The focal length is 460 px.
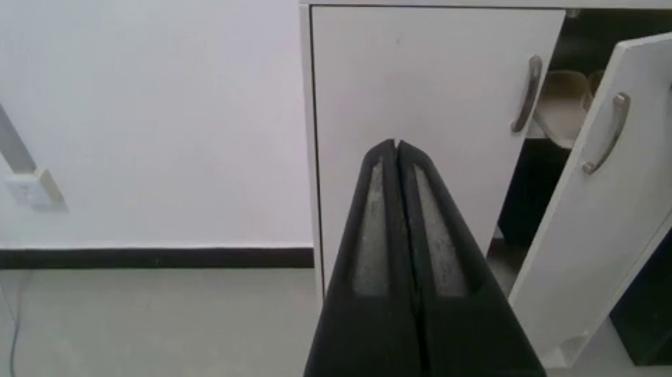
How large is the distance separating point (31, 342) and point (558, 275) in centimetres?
100.1

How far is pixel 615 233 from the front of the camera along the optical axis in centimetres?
57.2

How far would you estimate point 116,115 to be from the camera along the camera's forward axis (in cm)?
79.2

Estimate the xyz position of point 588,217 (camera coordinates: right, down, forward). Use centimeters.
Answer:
(29.4, 3.3, 52.1)

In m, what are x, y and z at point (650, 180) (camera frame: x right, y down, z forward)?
(0.363, -0.009, 0.512)

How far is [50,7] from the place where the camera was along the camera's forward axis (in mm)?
668

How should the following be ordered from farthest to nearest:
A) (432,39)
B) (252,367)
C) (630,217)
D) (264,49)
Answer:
1. (252,367)
2. (264,49)
3. (630,217)
4. (432,39)

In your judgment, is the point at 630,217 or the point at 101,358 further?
the point at 101,358

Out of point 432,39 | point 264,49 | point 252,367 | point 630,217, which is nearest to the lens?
point 432,39

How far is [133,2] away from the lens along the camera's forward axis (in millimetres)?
661

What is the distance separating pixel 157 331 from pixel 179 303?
69mm

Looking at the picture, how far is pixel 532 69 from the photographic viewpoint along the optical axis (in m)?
0.433

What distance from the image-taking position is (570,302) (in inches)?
26.79

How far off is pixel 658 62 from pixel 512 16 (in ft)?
0.433

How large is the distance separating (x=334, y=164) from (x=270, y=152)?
357 mm

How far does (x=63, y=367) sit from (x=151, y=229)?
30.6 cm

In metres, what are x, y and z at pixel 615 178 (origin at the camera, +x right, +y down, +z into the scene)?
(0.304, -0.011, 0.484)

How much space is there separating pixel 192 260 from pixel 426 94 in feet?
2.498

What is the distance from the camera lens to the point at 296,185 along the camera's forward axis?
35.41 inches

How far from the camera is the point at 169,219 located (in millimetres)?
969

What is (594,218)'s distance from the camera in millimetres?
528

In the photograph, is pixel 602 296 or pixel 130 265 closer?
pixel 602 296

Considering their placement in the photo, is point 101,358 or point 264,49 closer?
point 264,49
